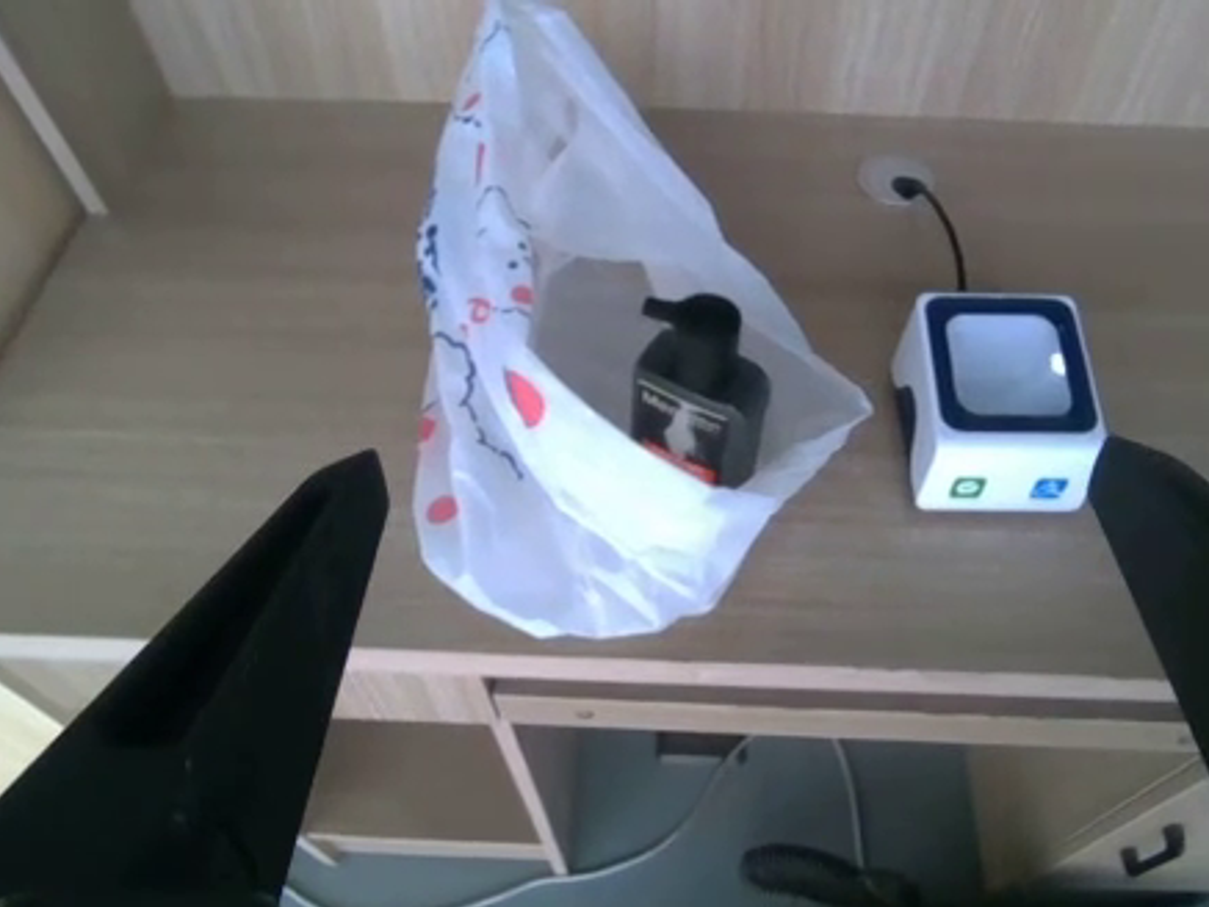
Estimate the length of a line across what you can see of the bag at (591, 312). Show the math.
Actual size ≈ 22.5 cm
Opposite edges: (421, 446), (711, 219)
Size in the image = √((711 - 421)² + (446 - 219)²) = 368 px
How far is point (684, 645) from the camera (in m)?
0.47
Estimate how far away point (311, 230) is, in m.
0.65
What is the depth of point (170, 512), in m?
0.52
